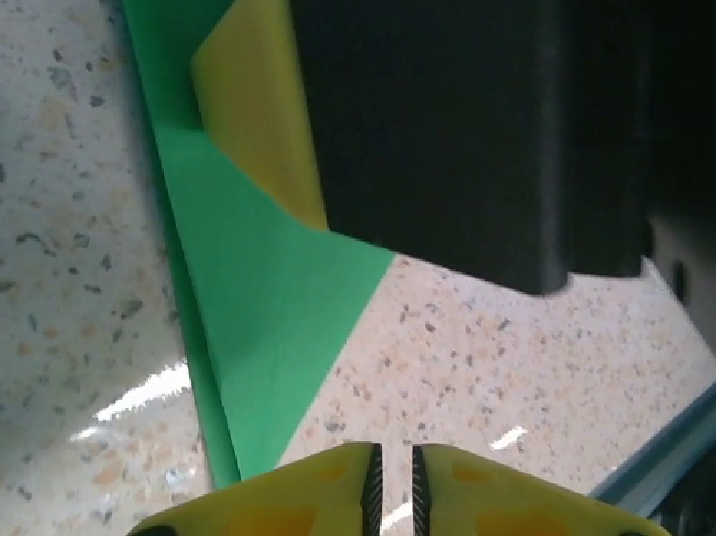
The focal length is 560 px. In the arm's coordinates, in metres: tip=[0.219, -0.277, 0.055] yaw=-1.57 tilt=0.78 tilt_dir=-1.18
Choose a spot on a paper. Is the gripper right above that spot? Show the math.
Paper: at (269, 308)
Going straight down, the gripper lands at: (262, 385)
Error right in the picture ≈ 0.002 m
Error up in the picture ≈ 0.018 m
Picture right, in the arm's axes = (cos(yaw), sin(yaw)) = (cos(-1.57), sin(-1.57)) = (0.001, -1.000)
Picture up, in the arm's axes = (-sin(yaw), cos(yaw)) = (1.000, 0.001)
Move = error right * picture right + error up * picture up = 0.002 * (0.001, -1.000) + 0.018 * (1.000, 0.001) = (0.018, -0.002) m
Target = tip + move = (0.219, -0.277) + (0.018, -0.002) = (0.237, -0.279) m
Distance to move = sqrt(0.018^2 + (-0.002)^2) = 0.018 m
Lined up (within 0.02 m)? 0.018 < 0.02, so yes
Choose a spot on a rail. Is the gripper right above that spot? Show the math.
Rail: at (706, 437)
Going straight down, the gripper lands at: (262, 385)
Error right in the picture ≈ 0.288 m
Error up in the picture ≈ -0.116 m
Picture right, in the arm's axes = (cos(yaw), sin(yaw)) = (cos(-1.57), sin(-1.57)) = (0.001, -1.000)
Picture up, in the arm's axes = (-sin(yaw), cos(yaw)) = (1.000, 0.001)
Move = error right * picture right + error up * picture up = 0.288 * (0.001, -1.000) + (-0.116) * (1.000, 0.001) = (-0.116, -0.288) m
Target = tip + move = (0.219, -0.277) + (-0.116, -0.288) = (0.103, -0.565) m
Distance to move = sqrt((-0.116)^2 + (-0.288)^2) = 0.310 m
Lined up (within 0.02 m)? 0.310 >= 0.02, so no
